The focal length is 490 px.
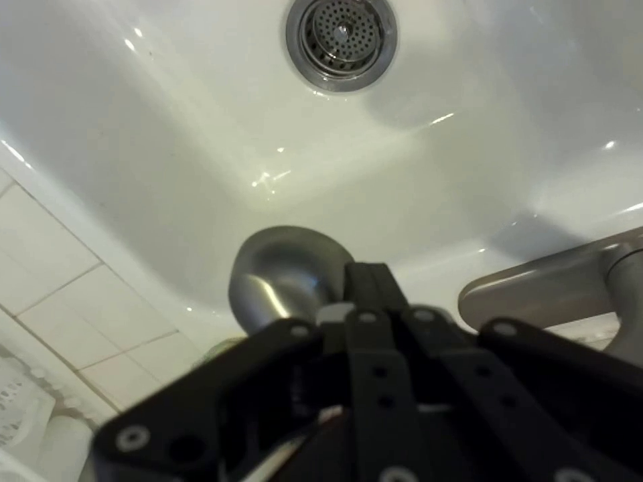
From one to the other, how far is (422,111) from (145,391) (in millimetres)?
484

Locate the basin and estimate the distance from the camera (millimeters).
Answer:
(140, 146), 526 millimeters

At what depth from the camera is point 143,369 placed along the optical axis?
1.951 feet

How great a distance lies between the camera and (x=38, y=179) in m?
0.431

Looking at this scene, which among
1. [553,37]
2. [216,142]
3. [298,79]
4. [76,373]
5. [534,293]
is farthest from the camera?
[76,373]

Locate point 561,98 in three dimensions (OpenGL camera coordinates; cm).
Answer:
(15.2, 9.1, -32.7)

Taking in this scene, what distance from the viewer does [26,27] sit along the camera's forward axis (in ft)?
1.485

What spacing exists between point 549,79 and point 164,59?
1.319 ft

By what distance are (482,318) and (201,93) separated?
389mm

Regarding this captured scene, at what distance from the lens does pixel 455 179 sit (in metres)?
0.459

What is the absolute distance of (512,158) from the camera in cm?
38.8

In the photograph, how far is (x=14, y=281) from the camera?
0.540 m

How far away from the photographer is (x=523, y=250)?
369 mm

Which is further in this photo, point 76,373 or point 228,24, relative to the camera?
point 76,373

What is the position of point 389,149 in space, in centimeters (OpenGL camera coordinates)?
(7.4, 10.1, -55.1)

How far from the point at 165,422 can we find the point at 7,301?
0.598 metres

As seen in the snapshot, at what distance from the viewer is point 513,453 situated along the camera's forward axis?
7.8 cm

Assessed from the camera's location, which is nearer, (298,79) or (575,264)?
(575,264)
